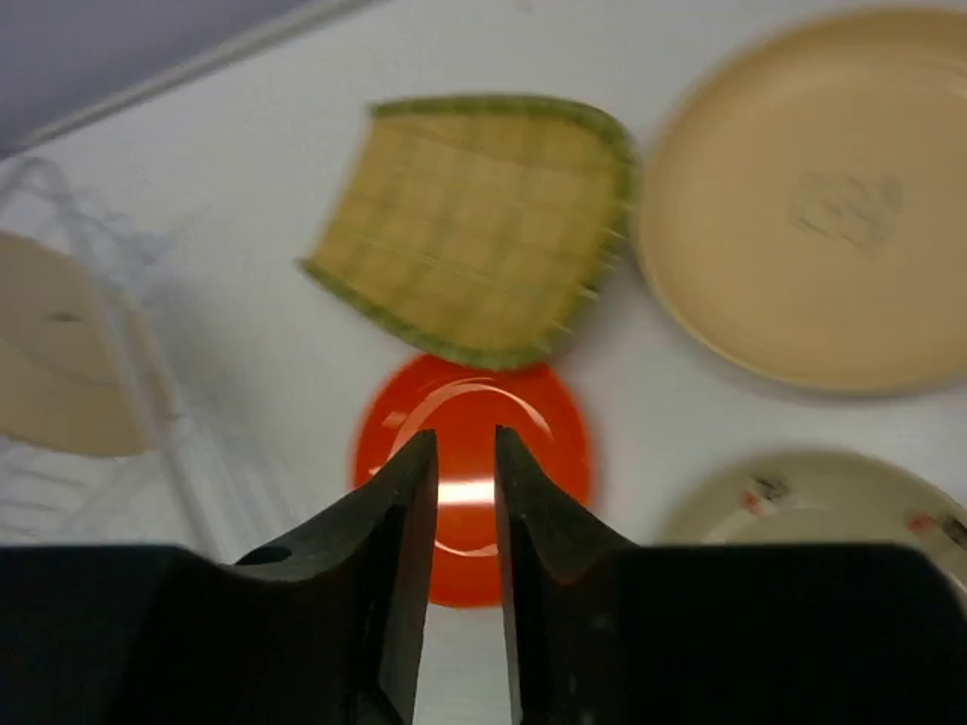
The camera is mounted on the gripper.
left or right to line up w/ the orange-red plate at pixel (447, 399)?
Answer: Left.
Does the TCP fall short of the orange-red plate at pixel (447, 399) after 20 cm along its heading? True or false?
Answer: False.
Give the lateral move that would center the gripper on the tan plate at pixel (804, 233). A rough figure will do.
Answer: 17 cm to the right.
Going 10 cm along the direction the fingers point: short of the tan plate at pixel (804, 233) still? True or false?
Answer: True.
